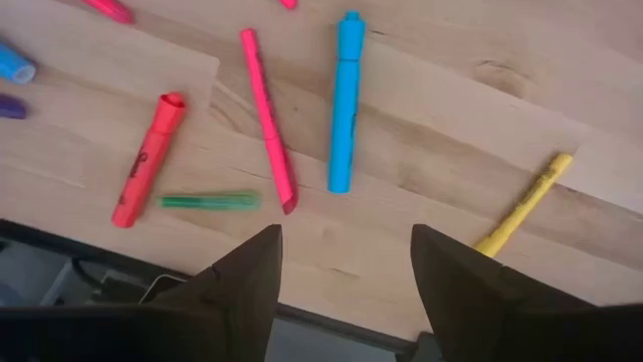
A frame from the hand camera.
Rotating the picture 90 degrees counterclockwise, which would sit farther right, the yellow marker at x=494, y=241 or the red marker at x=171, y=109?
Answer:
the yellow marker
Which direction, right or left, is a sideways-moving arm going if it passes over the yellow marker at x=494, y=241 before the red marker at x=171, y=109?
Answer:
left
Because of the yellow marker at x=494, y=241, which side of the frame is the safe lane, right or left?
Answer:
left
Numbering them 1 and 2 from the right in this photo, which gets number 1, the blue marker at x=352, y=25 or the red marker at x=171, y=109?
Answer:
the blue marker
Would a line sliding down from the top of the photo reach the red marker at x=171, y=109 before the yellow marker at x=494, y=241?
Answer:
yes
